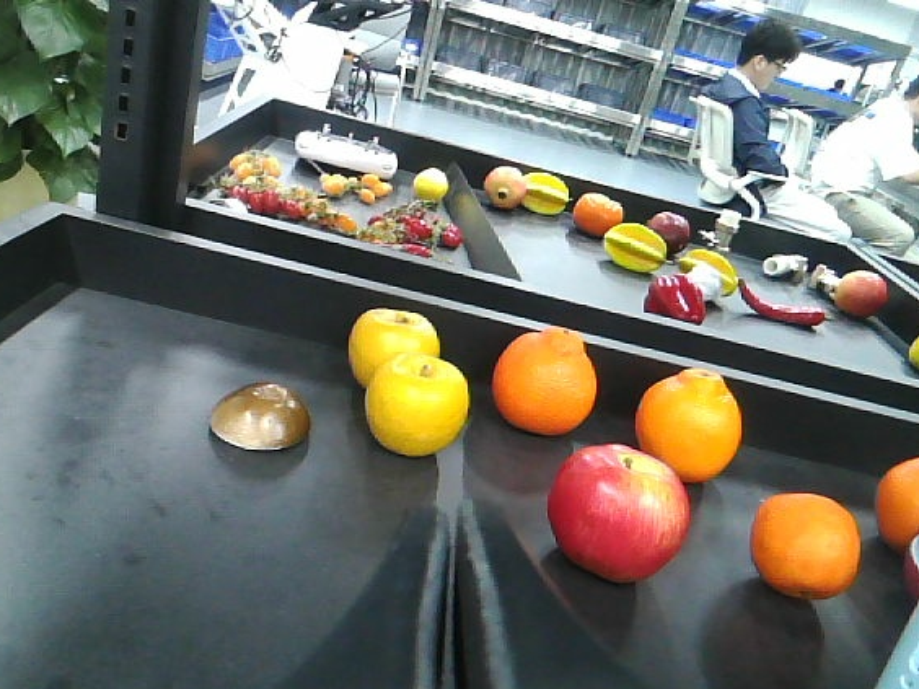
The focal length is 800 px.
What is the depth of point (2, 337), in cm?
64.2
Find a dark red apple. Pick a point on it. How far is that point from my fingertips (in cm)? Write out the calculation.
Where the fingertips would meet: pixel (456, 559), depth ≈ 12.0 cm
Dark red apple: pixel (861, 294), depth ≈ 133.1 cm
Ahead = object depth − fingertip depth = 133.1 − 12.0 = 121.1 cm
Right of the fingertips ≈ 66.7 cm
Down from the fingertips ≈ -13.7 cm
Distance = √(ahead² + right² + down²) = √(121.1² + 66.7² + (-13.7)²) = 138.9 cm
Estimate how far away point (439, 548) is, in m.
0.10
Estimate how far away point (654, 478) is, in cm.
54.5
